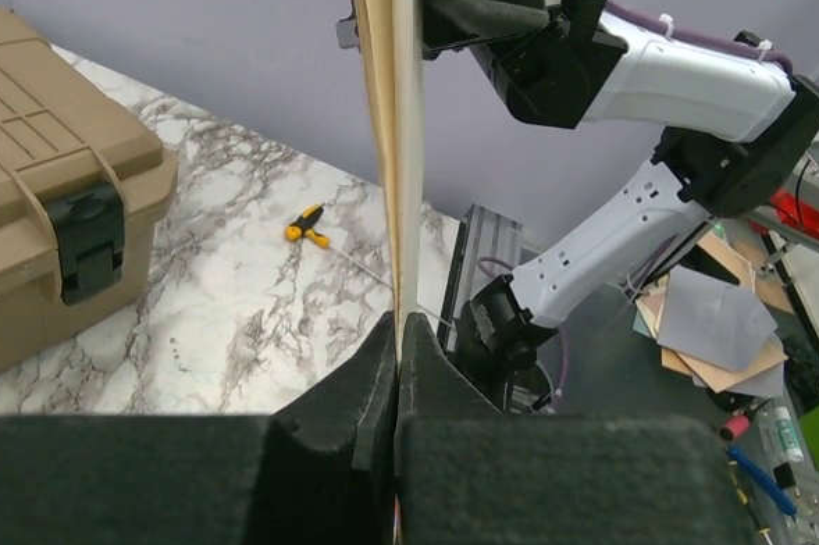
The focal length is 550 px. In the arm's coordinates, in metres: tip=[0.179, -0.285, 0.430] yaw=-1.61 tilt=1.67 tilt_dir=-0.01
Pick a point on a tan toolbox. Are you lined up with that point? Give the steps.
Tan toolbox: at (78, 180)
Going straight down, the gripper lands: below the picture
Gap right in the picture ≈ -0.191 m
Gap up in the picture ≈ 0.229 m
Picture right, in the arm's axes = (cos(yaw), sin(yaw)) = (cos(-1.61), sin(-1.61)) = (-0.039, -0.999)
Picture up, in the arm's axes = (-sin(yaw), cos(yaw)) = (0.999, -0.039)
Move = gap right · picture right + gap up · picture up = -0.191 · (-0.039, -0.999) + 0.229 · (0.999, -0.039) = (0.236, 0.182) m
Goal = tip + move = (0.179, -0.285) + (0.236, 0.182) = (0.415, -0.103) m
Distance to move = √(0.236² + 0.182²) = 0.298 m
Lined up (within 0.02 m)? 0.298 ≥ 0.02, so no
